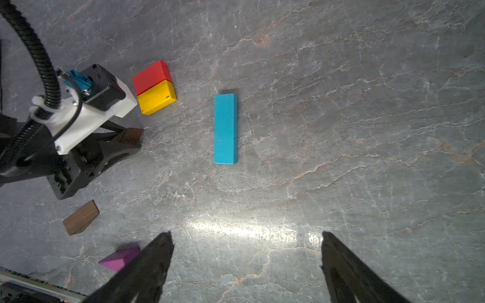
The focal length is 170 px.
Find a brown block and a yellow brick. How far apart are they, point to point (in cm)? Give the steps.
Brown block: at (78, 221), depth ≈ 30.7 cm
Yellow brick: at (159, 96), depth ≈ 25.7 cm
Gap in the image plane ≈ 26.1 cm
Depth gap = 30.7 − 25.7 = 5.0 cm
Total distance = √(gap in the image plane² + depth gap²) = √(26.1² + 5.0²) = 26.6 cm
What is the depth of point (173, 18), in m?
0.266
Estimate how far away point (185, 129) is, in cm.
26.4
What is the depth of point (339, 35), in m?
0.207
